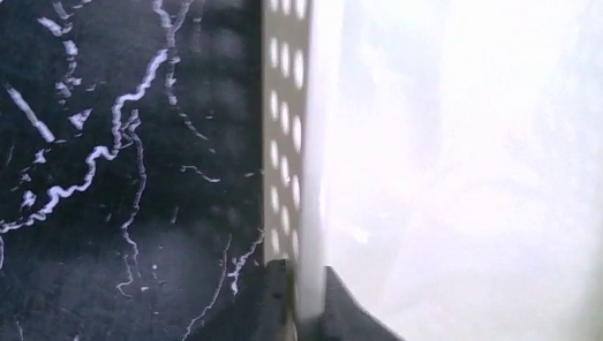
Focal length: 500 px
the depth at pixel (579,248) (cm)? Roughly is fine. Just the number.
25

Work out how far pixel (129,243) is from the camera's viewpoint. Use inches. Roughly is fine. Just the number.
7

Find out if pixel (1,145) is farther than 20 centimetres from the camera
No.

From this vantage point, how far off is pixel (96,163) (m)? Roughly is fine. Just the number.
0.16

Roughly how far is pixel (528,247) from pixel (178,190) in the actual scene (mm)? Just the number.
167

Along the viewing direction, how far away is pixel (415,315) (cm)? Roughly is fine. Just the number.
22

